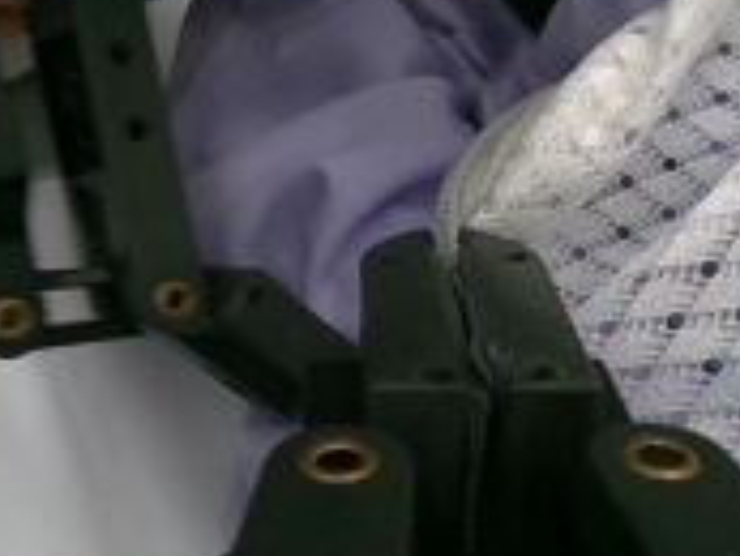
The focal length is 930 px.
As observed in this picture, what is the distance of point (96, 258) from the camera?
0.138 m

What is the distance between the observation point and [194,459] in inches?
7.52

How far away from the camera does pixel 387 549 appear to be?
0.061m

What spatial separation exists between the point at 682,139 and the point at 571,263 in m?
0.024

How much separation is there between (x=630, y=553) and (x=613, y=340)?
2.61 inches

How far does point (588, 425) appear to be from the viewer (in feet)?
0.253

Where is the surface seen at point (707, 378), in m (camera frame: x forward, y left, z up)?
(0.121, -0.044, -0.013)

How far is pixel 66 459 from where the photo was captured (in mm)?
186

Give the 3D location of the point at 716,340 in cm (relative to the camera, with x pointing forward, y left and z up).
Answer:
(12.2, -4.5, -0.8)

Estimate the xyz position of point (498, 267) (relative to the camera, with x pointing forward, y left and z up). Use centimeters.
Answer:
(9.8, -1.3, 0.1)

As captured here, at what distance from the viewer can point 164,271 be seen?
134 millimetres

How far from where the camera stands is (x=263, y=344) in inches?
5.45

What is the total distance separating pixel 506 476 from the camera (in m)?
0.077

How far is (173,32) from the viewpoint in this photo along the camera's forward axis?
239 mm

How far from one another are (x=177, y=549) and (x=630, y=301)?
10.5 cm

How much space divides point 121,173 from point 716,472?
9.1cm
